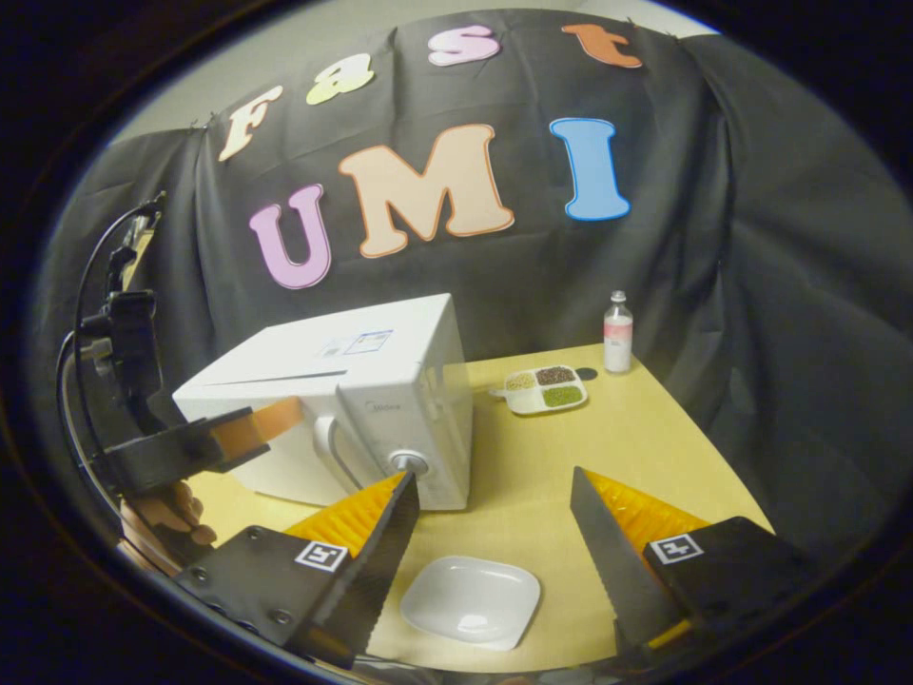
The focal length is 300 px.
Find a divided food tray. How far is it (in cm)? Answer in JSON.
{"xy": [546, 388], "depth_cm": 57.9}
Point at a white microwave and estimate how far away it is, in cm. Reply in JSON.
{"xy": [368, 362], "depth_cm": 28.0}
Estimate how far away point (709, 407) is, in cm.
74.4
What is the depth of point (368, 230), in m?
0.607
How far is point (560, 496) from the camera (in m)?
0.351
